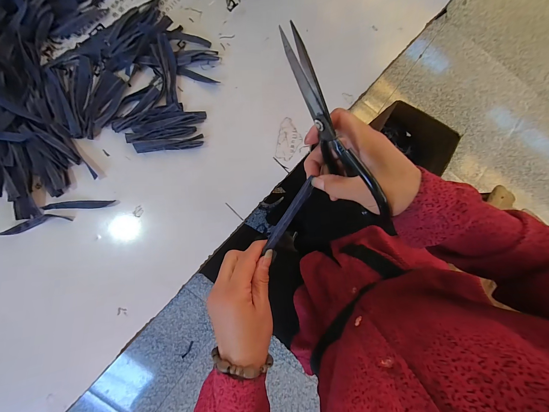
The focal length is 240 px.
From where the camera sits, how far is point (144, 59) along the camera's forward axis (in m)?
0.304

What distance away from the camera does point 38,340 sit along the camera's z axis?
12.15 inches

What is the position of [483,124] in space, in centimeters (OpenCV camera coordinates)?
(104.8, -40.7, 118.0)

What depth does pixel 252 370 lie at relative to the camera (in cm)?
22.6

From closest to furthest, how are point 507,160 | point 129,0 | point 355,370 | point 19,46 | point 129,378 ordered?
point 355,370
point 19,46
point 129,0
point 129,378
point 507,160

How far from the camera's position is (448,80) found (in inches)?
46.43

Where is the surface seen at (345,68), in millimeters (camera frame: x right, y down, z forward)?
(101, -197, 337)

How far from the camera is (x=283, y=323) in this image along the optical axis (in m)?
0.552

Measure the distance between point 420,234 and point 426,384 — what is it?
0.429 feet

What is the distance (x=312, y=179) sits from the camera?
249mm

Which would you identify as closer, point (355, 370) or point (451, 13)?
point (355, 370)

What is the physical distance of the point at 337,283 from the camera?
42.8cm

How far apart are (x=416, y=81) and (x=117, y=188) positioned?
4.547ft

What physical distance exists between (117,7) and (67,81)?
120 millimetres

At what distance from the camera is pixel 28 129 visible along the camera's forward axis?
290mm

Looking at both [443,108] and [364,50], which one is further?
[443,108]

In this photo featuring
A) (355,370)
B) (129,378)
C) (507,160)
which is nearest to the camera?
(355,370)

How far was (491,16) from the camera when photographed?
1.191 metres

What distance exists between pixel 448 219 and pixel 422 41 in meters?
1.353

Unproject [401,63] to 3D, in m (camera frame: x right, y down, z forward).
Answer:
(0.606, -0.682, 1.127)

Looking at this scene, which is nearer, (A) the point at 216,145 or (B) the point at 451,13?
(A) the point at 216,145

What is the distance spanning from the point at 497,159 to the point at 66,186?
64.74 inches

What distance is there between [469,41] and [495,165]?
636 millimetres
